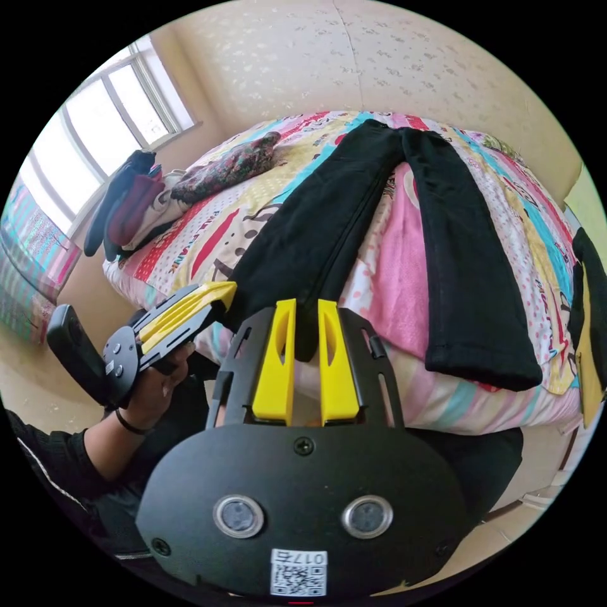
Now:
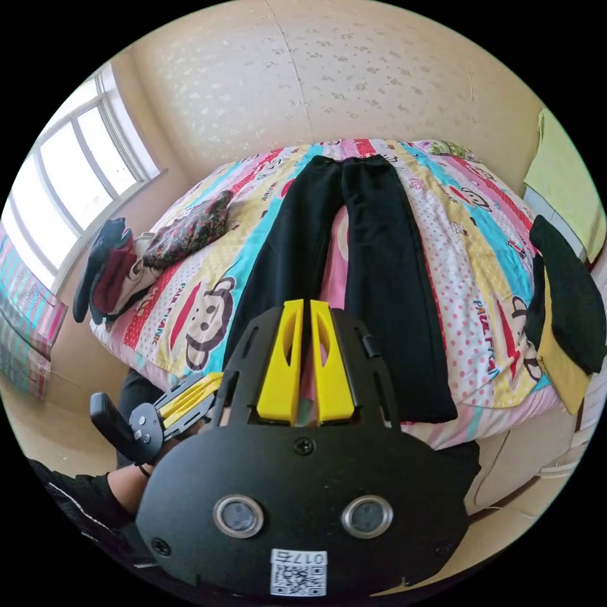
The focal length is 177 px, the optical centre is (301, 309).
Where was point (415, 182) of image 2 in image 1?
[473, 162]
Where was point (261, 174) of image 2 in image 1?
[308, 128]
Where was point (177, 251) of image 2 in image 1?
[212, 183]
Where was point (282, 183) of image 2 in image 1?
[334, 135]
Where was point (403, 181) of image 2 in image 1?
[462, 157]
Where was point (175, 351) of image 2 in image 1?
[197, 279]
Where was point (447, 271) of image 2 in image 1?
[512, 245]
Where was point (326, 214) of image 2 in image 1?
[385, 166]
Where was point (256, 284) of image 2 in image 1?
[315, 207]
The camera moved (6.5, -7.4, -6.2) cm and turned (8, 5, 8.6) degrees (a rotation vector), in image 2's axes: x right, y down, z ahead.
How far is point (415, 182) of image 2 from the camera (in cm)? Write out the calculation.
In image 1: (473, 162)
Lens distortion: too large to triangulate
Depth by eye ≈ 47.4 cm
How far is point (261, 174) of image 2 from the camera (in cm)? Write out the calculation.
In image 1: (308, 128)
Lens distortion: too large to triangulate
Depth by eye ≈ 78.3 cm
